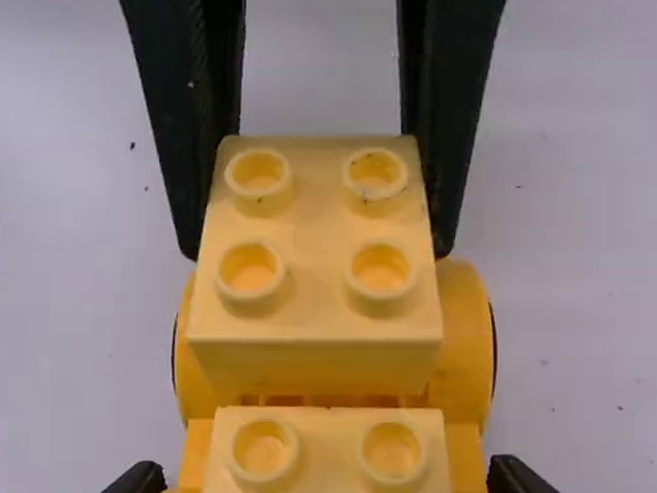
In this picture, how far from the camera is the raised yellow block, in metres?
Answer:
Depth: 0.070 meters.
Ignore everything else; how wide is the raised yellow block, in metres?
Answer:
It's about 0.031 meters across.
